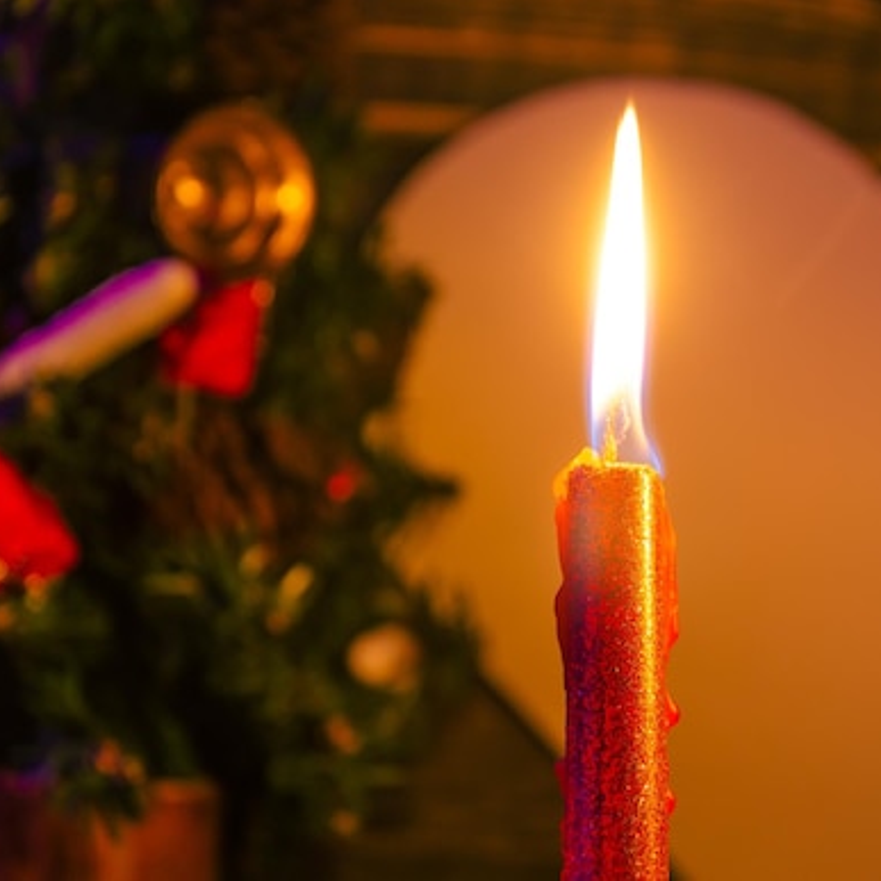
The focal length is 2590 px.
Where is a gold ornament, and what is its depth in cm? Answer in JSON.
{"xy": [235, 192], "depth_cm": 53.8}
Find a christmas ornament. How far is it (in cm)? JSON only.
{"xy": [35, 347], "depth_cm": 53.6}
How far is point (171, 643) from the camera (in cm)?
53.8
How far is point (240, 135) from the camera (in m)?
0.54
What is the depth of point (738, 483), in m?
0.61
